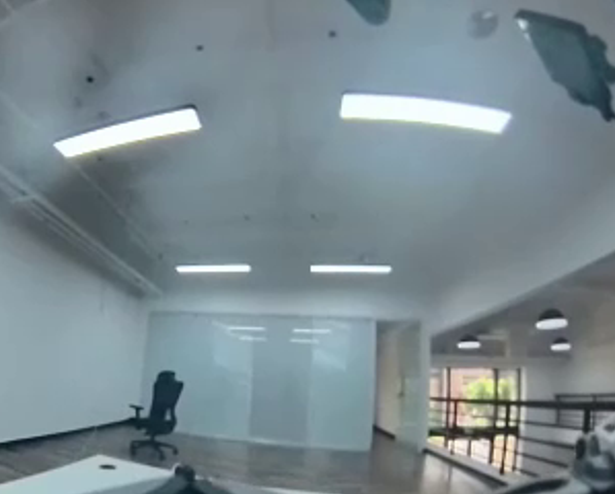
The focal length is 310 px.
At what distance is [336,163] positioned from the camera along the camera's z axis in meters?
3.799

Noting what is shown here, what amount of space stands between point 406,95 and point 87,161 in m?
3.209

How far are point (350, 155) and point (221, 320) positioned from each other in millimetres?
3303

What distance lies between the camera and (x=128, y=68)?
7.224 feet

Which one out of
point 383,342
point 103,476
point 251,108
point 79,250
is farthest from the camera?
point 383,342

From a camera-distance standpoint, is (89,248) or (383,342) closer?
(89,248)

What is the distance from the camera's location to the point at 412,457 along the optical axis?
415.7cm

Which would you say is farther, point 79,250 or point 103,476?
point 79,250

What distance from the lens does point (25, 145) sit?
93.60 inches

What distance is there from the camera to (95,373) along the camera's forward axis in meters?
3.466

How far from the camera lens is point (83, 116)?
8.019 ft

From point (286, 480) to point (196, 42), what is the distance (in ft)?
13.231

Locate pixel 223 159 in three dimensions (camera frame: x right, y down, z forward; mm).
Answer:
(-886, -1007, 3499)

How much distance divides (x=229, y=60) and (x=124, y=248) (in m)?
3.338

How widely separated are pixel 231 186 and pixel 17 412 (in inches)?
146.95

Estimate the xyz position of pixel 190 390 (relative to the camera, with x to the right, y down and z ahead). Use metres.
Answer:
(-1.848, 2.370, 4.559)

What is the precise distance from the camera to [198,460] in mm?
2919

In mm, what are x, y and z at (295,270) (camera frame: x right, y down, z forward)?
(-206, 407, 5656)

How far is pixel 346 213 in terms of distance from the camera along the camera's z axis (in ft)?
15.503

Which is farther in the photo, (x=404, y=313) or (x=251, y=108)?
(x=404, y=313)

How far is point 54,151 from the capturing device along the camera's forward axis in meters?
2.593

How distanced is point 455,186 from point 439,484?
342.0 centimetres

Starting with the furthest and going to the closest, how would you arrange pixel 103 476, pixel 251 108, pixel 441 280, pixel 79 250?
pixel 441 280, pixel 79 250, pixel 251 108, pixel 103 476
